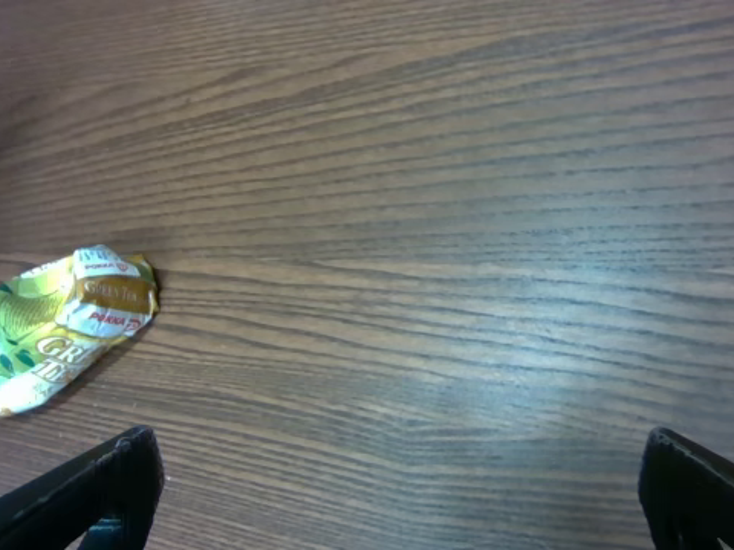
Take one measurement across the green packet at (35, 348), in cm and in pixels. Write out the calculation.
Real size ≈ 6.4 cm
Endpoints: (4, 282), (56, 391)
Size in pixels = √((56 − 4)² + (391 − 282)²) = 121 px
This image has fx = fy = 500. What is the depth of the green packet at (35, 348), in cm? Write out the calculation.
Distance = focal length × real size / size in pixels = 500 × 6.4 / 121 = 26.4 cm
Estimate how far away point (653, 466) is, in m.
0.09
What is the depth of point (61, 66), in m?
0.36
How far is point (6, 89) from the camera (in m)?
0.37
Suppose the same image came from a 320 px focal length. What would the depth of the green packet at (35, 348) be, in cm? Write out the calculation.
Distance = focal length × real size / size in pixels = 320 × 6.4 / 121 = 16.9 cm
